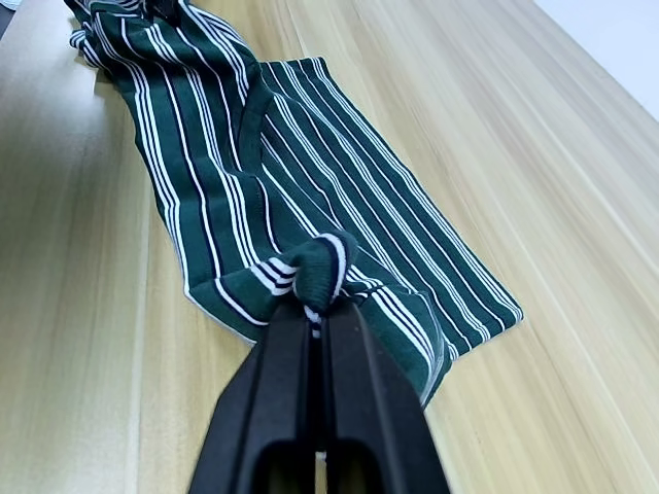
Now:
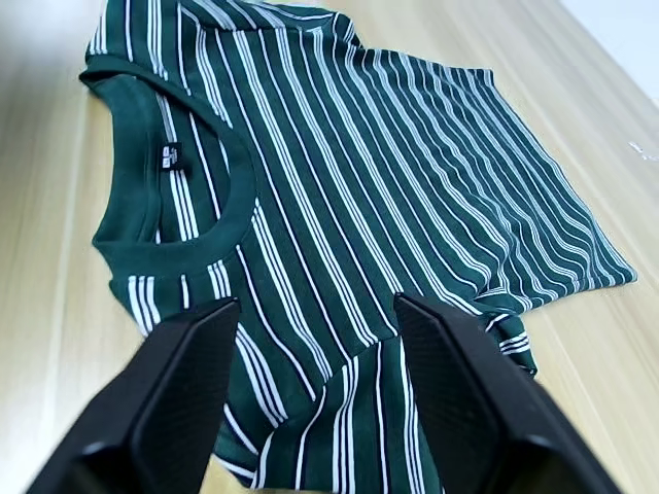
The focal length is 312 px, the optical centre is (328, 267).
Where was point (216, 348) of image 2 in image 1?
on the gripper
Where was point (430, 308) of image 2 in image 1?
on the gripper
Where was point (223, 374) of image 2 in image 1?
on the gripper
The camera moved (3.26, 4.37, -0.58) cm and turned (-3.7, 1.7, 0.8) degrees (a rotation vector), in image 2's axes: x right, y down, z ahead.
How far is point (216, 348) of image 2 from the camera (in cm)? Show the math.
Same point in image 1: it moves with the camera, so can't triangulate
Estimated depth ≈ 8.2 cm
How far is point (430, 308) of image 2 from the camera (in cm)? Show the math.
Same point in image 1: it moves with the camera, so can't triangulate
Estimated depth ≈ 7.9 cm
